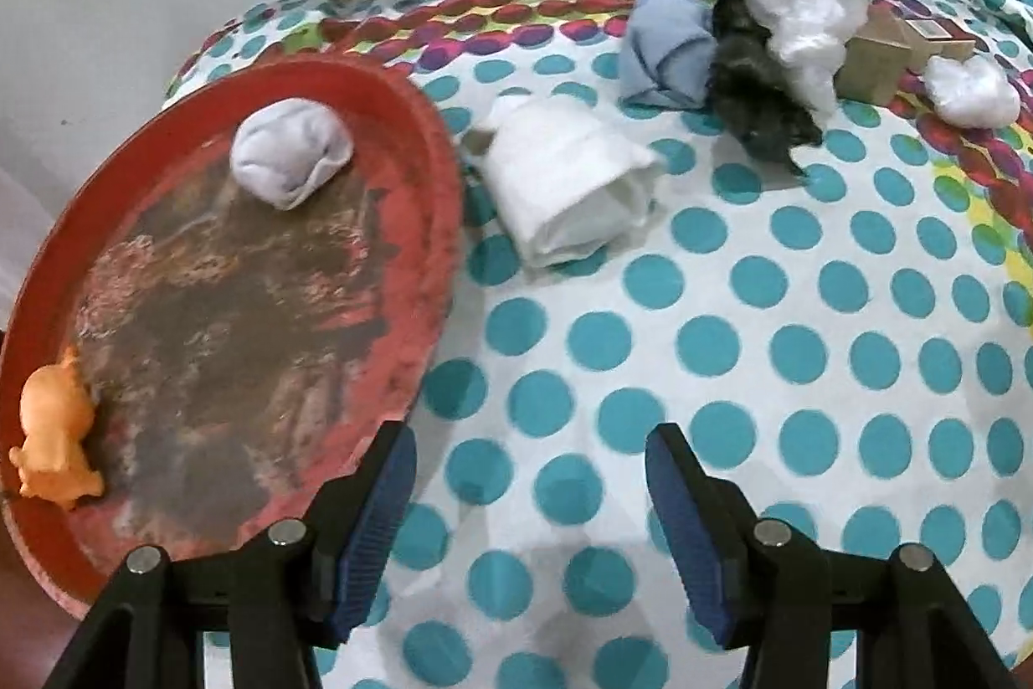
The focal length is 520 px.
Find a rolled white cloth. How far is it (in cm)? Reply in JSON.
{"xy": [571, 192], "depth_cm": 17.2}
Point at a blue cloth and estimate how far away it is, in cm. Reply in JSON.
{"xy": [664, 49], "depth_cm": 22.4}
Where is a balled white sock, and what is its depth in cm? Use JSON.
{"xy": [290, 151], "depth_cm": 22.6}
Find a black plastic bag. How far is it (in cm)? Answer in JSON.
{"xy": [754, 84], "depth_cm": 20.5}
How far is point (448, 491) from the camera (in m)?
0.169
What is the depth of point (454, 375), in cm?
19.2
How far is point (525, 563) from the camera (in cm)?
15.3
